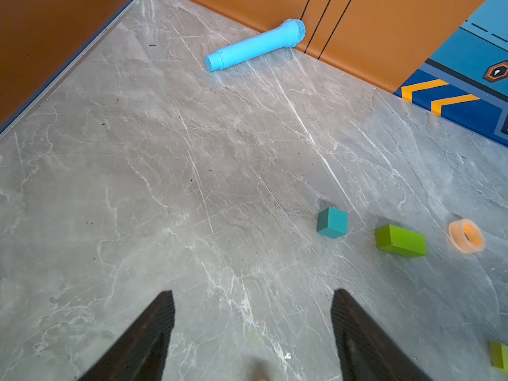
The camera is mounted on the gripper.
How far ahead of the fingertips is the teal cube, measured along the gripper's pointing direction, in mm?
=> Roughly 188 mm
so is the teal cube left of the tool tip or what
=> No
